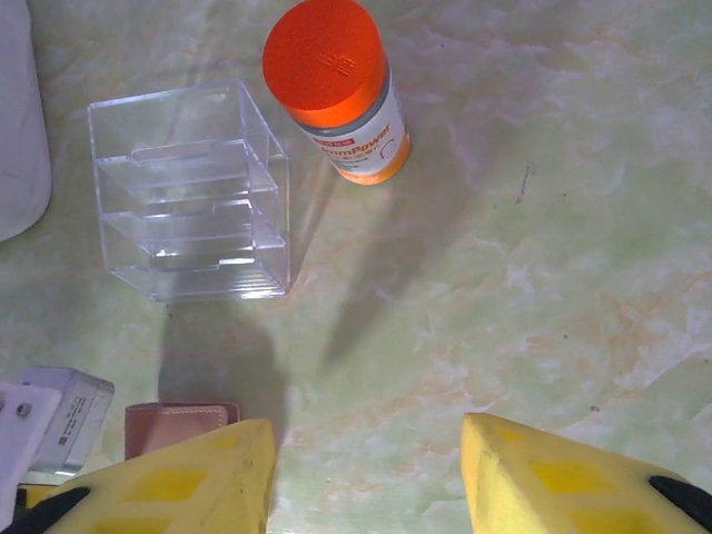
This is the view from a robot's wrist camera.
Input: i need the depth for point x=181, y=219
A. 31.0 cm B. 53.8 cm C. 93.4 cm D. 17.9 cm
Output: A.
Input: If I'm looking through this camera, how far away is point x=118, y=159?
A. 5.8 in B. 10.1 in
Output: B.
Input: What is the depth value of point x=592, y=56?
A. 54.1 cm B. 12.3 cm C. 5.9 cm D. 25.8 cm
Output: D.
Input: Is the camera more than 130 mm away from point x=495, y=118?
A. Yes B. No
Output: A.
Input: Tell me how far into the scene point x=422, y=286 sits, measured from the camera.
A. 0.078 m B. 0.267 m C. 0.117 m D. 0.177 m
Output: B.
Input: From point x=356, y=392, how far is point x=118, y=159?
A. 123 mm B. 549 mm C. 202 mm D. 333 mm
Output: C.
